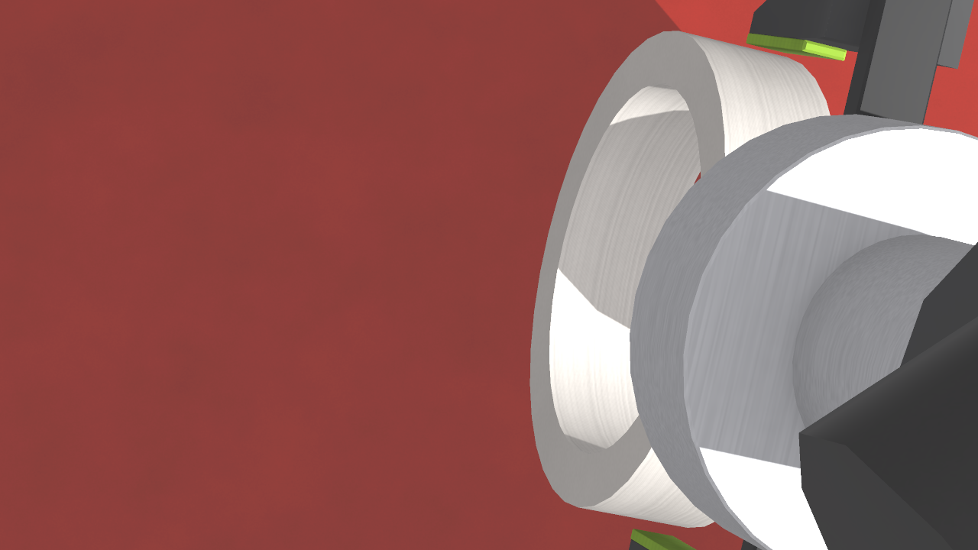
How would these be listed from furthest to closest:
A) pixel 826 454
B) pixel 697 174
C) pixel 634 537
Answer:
pixel 697 174 → pixel 634 537 → pixel 826 454

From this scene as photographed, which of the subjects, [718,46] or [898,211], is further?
[718,46]

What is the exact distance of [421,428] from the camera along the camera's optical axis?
4.890 ft

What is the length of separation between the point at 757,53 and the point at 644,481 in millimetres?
89

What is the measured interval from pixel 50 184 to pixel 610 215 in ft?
2.97

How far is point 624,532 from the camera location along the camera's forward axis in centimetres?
148.1

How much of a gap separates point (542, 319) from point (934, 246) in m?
0.17

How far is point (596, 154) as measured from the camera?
63.5 cm

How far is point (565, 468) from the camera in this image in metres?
0.61

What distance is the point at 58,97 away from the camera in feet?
4.99

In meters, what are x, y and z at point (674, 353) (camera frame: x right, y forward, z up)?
(0.031, 0.498, -0.013)

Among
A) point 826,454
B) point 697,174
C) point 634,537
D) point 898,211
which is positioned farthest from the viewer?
point 697,174

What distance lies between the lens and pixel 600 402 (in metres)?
0.63

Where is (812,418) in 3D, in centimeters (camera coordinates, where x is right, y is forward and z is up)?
(5.3, 49.2, -2.4)

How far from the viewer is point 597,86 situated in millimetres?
1524

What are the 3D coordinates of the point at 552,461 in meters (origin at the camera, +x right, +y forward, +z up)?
(0.013, 0.621, -0.038)

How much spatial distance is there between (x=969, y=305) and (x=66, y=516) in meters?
1.11

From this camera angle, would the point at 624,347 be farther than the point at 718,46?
Yes

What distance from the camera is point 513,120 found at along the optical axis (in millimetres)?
1520

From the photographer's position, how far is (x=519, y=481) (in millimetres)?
1486

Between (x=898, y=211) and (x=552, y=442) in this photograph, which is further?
(x=552, y=442)

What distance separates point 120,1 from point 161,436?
224mm

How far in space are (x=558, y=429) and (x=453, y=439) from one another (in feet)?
2.85
